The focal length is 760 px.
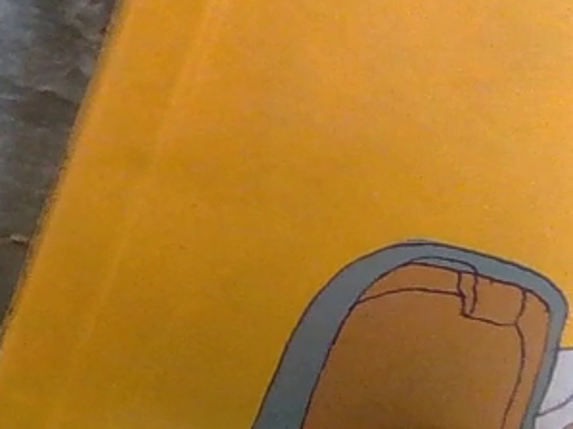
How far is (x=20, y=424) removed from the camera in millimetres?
79

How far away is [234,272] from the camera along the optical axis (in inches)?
3.14

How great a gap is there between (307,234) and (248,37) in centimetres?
2.2

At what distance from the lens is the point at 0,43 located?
7.8 centimetres

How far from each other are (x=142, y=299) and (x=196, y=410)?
0.049ft

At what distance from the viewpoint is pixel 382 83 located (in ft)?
0.252

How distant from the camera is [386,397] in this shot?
0.294 ft

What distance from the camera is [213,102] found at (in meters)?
0.073

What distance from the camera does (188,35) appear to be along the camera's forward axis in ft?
0.231

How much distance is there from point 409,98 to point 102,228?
0.033 meters

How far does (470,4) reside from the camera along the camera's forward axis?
0.251ft

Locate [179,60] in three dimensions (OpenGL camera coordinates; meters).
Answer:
(-0.010, 0.015, -0.071)

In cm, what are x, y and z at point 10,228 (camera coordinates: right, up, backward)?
(-3.2, -0.2, -8.5)

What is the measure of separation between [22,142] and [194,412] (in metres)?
0.036

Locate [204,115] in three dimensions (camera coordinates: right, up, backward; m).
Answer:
(-0.008, 0.010, -0.073)

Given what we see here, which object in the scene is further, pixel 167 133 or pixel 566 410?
pixel 566 410

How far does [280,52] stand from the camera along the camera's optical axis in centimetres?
7.3

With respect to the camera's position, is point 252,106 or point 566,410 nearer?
point 252,106
